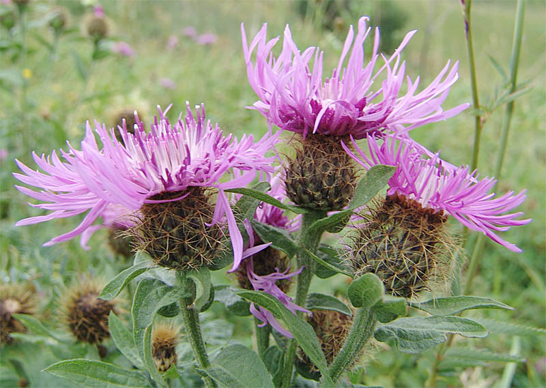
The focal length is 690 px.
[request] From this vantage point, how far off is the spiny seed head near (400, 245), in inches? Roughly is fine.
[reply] 5 inches
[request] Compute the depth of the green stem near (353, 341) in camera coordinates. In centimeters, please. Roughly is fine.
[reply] 14 centimeters
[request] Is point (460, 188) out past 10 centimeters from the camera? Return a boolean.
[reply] true
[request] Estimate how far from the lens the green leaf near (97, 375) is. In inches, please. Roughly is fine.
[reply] 6 inches
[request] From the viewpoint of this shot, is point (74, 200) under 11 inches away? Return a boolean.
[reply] true
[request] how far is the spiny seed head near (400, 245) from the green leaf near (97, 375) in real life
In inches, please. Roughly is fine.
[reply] 3 inches
